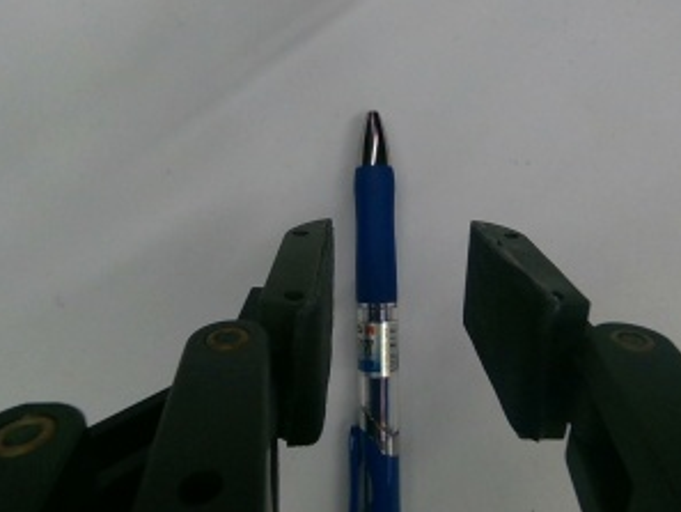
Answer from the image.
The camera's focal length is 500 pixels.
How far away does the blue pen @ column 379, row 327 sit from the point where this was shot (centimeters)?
Around 14.3 centimeters.

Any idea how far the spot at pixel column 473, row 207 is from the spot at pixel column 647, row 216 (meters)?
Around 0.059 meters.

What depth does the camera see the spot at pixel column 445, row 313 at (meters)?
Around 0.150 meters.

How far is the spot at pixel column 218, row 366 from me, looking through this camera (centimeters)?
Around 6.6 centimeters.

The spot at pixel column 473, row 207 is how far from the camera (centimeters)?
Around 15.0 centimeters.

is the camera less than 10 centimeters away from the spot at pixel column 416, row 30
No.

